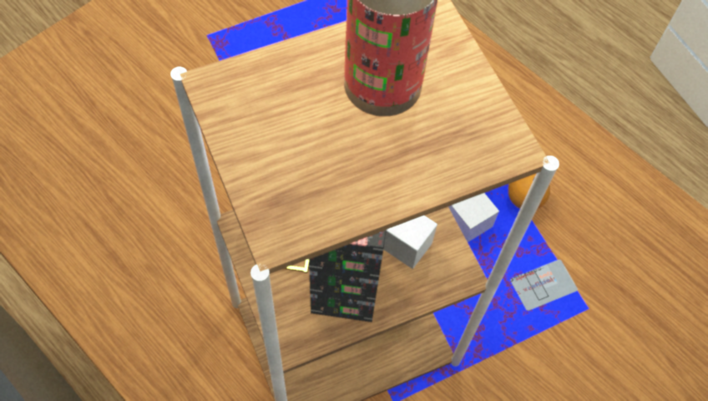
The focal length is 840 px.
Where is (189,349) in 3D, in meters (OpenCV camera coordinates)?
(-0.230, 0.208, 1.169)

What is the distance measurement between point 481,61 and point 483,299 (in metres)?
0.318

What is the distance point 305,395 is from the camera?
1.133m

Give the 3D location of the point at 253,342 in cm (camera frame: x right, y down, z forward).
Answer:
(-14.0, 19.8, 116.5)

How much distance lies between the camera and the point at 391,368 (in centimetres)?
115.5

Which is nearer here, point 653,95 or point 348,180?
point 348,180

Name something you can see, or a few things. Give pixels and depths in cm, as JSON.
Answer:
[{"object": "card", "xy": [543, 285], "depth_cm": 123.1}, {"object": "block", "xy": [410, 240], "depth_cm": 89.0}, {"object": "cube", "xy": [474, 215], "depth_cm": 122.2}]

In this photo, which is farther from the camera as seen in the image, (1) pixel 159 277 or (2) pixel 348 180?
(1) pixel 159 277

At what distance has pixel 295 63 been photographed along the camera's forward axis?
723 mm

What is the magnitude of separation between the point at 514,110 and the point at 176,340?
664mm

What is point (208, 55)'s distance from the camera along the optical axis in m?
1.407

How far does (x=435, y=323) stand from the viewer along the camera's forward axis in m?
1.187

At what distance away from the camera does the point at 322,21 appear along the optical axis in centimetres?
144.8

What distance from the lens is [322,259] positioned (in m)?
0.769

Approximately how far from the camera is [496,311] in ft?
3.970

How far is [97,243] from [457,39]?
28.24 inches

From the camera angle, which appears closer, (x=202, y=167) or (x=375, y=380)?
(x=202, y=167)

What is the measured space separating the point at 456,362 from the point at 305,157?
57.2cm
